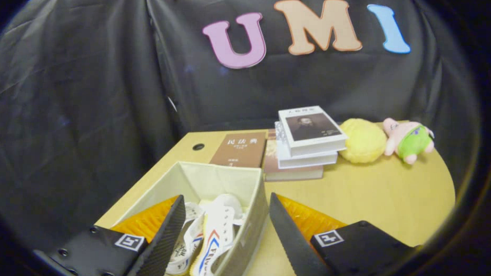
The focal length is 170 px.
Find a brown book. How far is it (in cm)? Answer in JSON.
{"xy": [239, 151], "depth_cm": 58.4}
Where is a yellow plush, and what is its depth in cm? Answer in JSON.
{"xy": [366, 142], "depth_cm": 37.4}
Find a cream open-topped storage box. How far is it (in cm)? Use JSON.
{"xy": [195, 180], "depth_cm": 36.9}
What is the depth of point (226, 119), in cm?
105.2
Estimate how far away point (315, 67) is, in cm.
69.1
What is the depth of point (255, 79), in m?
0.857
